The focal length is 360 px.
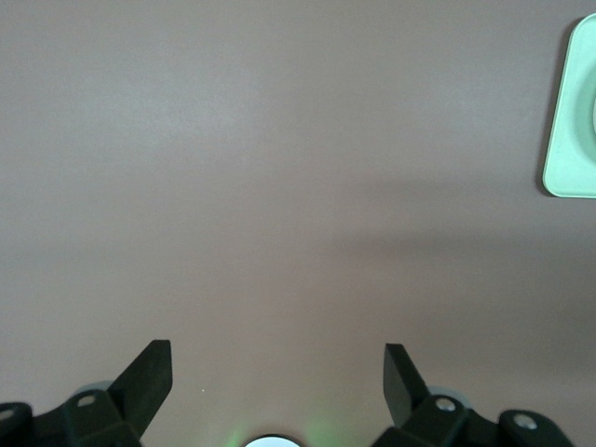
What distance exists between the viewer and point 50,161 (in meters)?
0.57

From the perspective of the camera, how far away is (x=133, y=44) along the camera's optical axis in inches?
21.19

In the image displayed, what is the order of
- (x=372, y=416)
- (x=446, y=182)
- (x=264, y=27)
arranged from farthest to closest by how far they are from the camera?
(x=372, y=416)
(x=446, y=182)
(x=264, y=27)

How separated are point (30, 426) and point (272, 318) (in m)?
0.54

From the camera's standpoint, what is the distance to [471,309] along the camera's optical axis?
62.3 cm

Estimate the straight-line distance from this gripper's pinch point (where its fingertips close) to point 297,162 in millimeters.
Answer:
442

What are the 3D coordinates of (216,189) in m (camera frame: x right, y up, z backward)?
(-0.136, 0.061, -0.583)

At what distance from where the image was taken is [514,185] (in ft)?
1.90

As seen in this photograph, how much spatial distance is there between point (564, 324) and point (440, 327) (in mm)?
218

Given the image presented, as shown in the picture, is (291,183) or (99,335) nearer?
(291,183)

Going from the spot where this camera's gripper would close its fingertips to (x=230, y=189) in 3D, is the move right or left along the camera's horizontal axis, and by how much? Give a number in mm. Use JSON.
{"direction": "left", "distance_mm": 103}

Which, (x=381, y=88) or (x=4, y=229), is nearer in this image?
(x=381, y=88)

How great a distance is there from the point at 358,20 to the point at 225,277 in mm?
454

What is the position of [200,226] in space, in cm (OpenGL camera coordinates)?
(-16.6, 0.1, -59.6)

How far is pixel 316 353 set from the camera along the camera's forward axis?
0.64 meters

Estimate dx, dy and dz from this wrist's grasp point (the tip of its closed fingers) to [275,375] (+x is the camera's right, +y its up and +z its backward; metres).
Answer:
(-0.036, -0.206, -0.488)

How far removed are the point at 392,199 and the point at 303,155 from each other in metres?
0.16

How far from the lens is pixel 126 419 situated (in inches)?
4.57

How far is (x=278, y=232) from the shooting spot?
0.60m

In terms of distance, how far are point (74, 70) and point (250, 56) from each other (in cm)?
27.2

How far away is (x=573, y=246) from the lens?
0.60 m

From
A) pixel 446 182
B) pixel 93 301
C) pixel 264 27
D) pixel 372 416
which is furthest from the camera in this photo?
pixel 372 416

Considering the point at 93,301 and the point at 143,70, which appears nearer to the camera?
the point at 143,70

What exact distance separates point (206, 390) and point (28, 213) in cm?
43.1

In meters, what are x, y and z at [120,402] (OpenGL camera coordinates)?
(-0.058, -0.057, -0.116)

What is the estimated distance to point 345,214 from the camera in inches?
23.25

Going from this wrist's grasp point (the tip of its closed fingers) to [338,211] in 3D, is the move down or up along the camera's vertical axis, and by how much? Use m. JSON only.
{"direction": "up", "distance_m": 0.088}
